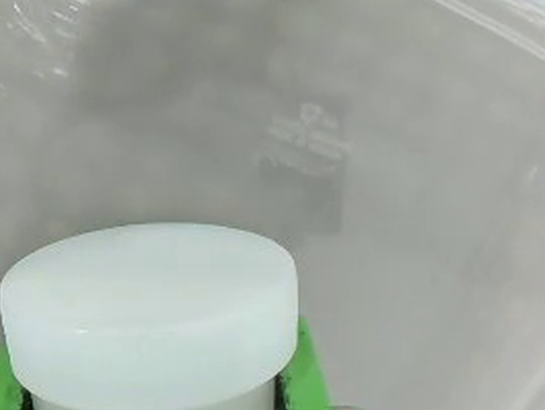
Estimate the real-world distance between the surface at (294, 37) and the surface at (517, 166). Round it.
6 centimetres
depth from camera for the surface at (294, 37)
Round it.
14 centimetres
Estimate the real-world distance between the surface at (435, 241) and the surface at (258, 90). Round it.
5 centimetres
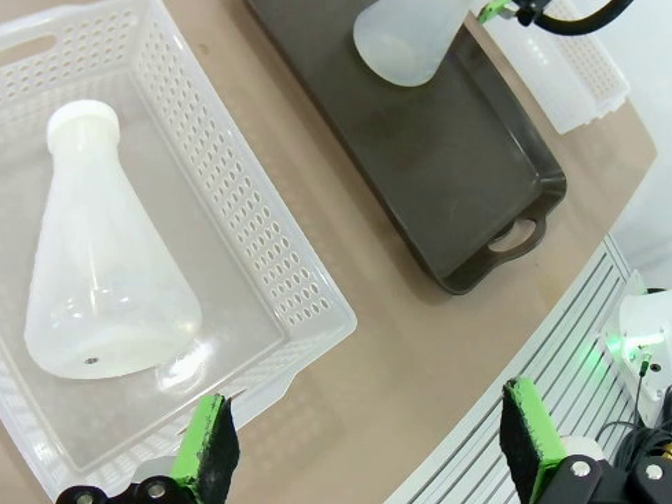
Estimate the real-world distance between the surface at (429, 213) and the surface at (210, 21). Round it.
28 centimetres
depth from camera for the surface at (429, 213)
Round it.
48 centimetres
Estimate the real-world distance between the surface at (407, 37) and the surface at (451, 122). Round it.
12 centimetres
